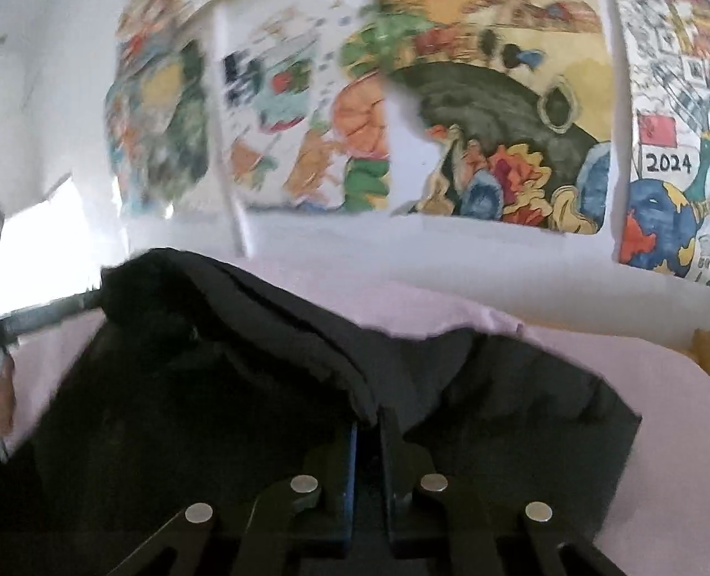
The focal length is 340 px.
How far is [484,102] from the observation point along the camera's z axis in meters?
0.313

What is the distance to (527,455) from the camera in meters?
0.154

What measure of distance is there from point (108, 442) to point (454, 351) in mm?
265

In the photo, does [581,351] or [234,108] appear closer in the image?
[581,351]

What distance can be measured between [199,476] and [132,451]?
2.48 inches

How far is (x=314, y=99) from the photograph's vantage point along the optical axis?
40.4 centimetres

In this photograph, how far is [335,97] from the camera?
15.37 inches

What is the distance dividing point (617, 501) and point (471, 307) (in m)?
0.247

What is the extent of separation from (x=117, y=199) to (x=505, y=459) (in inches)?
40.95

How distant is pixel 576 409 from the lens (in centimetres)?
15.9

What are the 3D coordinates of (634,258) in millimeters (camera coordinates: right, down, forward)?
(314, -45, 289)

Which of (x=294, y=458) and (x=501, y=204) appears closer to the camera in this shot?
(x=294, y=458)

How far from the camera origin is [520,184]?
0.335 meters

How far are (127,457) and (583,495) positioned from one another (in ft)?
0.951

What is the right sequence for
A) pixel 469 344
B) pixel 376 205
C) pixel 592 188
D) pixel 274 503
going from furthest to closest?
pixel 376 205, pixel 592 188, pixel 469 344, pixel 274 503

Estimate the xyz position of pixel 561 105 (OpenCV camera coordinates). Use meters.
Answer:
(0.211, -0.200, 0.271)

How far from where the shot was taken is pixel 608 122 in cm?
25.0

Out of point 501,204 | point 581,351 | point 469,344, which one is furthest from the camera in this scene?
point 501,204

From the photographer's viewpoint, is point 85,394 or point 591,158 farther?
point 591,158

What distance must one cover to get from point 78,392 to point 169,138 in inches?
21.05

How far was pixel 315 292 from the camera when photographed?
1.348 feet

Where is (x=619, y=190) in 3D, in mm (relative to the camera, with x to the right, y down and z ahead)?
(280, -115, 274)

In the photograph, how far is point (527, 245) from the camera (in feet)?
1.171
